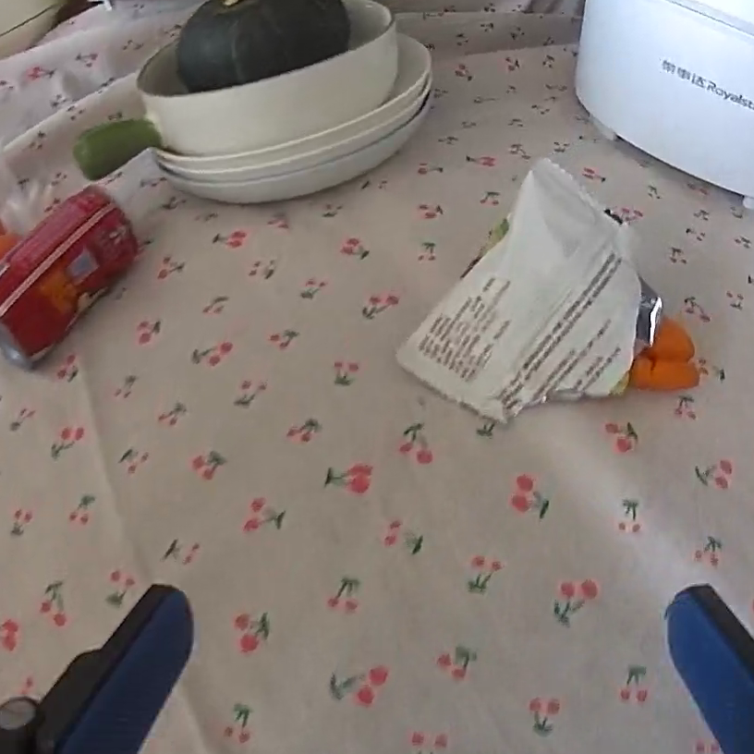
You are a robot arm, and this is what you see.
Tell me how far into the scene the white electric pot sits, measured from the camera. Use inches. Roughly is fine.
9
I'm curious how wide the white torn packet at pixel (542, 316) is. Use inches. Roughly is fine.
3
